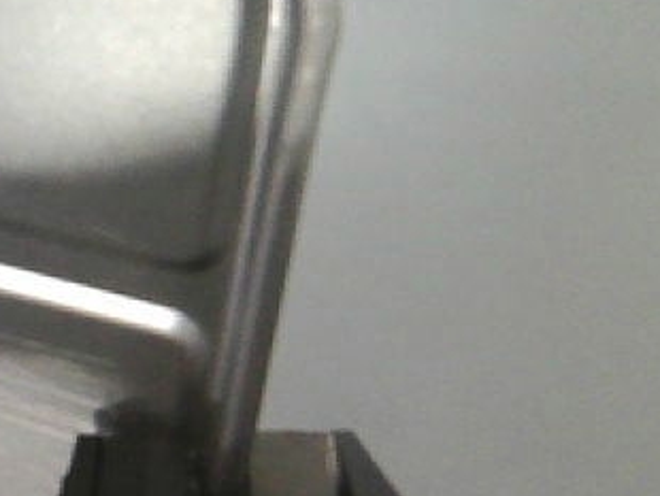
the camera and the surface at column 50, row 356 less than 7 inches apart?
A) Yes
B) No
A
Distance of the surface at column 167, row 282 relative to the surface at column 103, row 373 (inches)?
0.6 inches
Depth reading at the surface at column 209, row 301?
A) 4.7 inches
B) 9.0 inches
A
